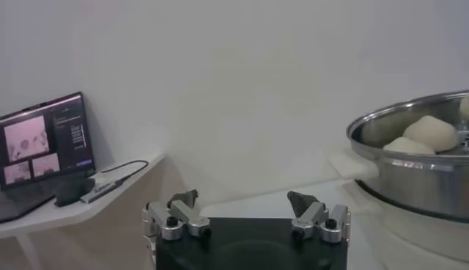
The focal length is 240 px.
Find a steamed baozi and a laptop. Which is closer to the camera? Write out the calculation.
Steamed baozi: pixel (403, 144), depth ≈ 34.8 cm
Laptop: pixel (46, 152), depth ≈ 77.0 cm
Comparison: 34.8 < 77.0
Closer to the camera: steamed baozi
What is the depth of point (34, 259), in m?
0.959
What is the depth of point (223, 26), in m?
0.650
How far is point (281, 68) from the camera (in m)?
0.646
